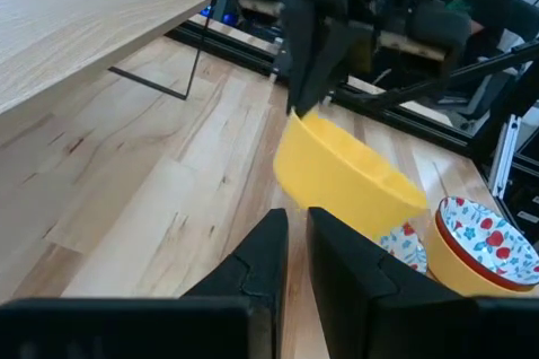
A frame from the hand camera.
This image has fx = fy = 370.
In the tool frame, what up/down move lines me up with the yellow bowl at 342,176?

For the arm to point straight at the yellow bowl at 342,176, its up/down shift in the gripper frame is 3 centimeters down.

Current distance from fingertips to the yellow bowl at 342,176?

The Euclidean distance from the gripper fingertips to the yellow bowl at 342,176 is 11 centimeters.

